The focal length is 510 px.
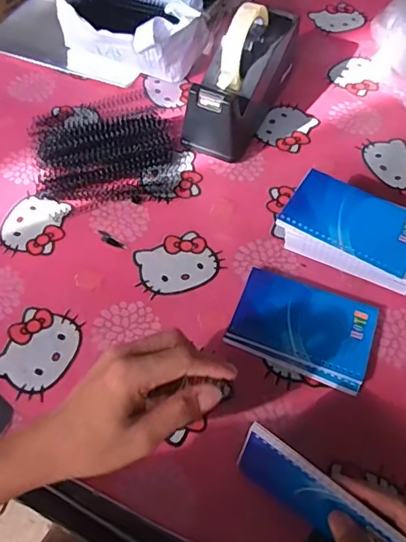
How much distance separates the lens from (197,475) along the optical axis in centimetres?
44.4

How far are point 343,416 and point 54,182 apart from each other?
1.322 feet

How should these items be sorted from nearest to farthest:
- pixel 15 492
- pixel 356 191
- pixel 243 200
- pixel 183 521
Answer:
pixel 15 492 < pixel 183 521 < pixel 356 191 < pixel 243 200

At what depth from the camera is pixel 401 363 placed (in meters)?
0.490

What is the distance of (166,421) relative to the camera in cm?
35.1

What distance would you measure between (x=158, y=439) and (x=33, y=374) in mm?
187

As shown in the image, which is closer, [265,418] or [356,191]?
[265,418]

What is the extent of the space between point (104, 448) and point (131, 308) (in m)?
0.196

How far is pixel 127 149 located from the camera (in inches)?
24.12

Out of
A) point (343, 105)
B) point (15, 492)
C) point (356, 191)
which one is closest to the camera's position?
point (15, 492)

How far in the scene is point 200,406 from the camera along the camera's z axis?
1.180 feet

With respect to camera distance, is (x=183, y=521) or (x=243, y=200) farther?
(x=243, y=200)

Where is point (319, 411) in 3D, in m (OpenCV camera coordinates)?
(0.104, 0.125, 0.466)

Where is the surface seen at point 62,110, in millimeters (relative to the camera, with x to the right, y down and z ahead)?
(-190, -217, 681)

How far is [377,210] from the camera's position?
516 millimetres

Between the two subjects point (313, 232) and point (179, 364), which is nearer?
point (179, 364)

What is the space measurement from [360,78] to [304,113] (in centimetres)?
11.6

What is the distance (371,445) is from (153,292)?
24.8 cm

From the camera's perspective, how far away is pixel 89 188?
59.8 centimetres

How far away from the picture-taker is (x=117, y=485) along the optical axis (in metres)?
0.427

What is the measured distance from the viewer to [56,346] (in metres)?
0.501

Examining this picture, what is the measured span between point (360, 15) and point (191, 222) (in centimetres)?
49.6

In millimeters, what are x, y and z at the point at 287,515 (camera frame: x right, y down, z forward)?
(68, 198, 428)
